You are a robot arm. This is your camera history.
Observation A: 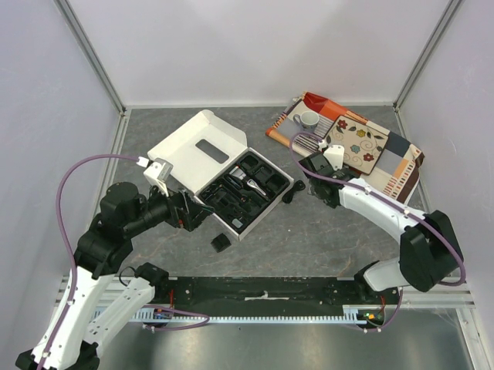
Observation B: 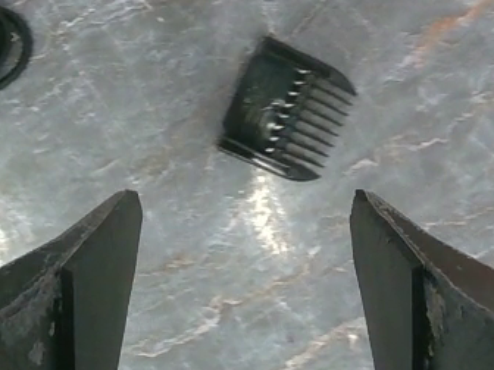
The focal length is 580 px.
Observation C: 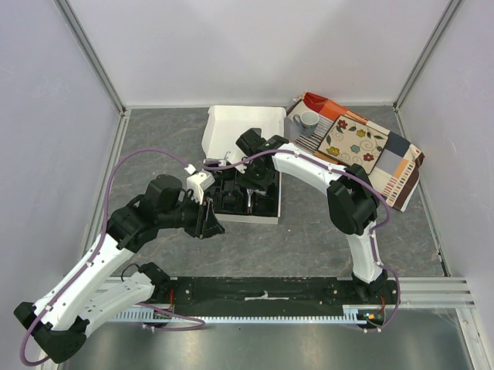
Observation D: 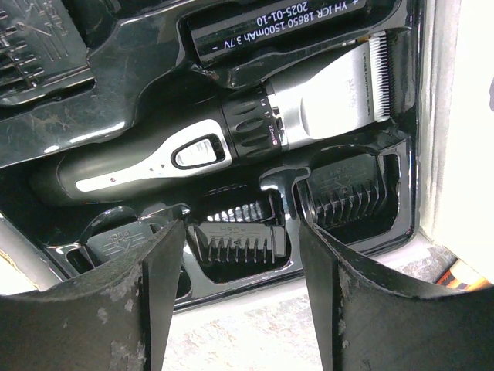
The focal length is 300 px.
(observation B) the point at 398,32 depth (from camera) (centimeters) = 23.9
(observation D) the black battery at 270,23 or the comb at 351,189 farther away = comb
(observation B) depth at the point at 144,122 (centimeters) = 23.0
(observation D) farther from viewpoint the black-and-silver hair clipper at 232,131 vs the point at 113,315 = black-and-silver hair clipper at 232,131
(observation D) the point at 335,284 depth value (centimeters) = 9.4
